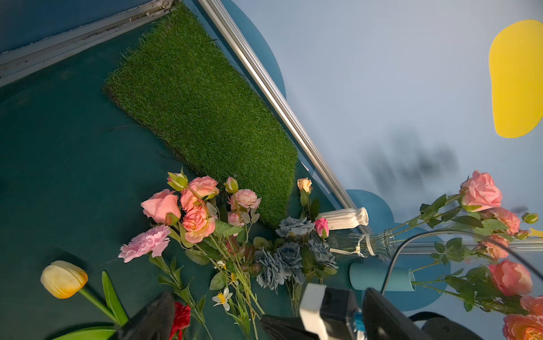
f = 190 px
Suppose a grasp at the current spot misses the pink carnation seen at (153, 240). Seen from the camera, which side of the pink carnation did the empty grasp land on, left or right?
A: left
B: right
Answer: B
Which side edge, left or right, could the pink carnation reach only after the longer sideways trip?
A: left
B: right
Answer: B
